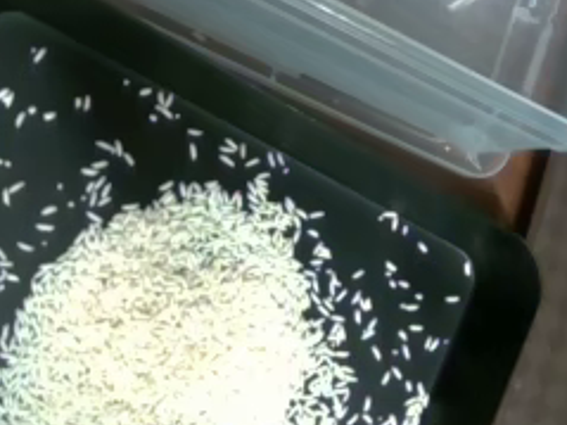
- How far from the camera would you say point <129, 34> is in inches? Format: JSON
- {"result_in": 12.4}
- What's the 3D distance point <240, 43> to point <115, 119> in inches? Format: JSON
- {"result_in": 2.4}
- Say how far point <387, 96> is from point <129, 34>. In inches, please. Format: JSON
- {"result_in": 4.3}
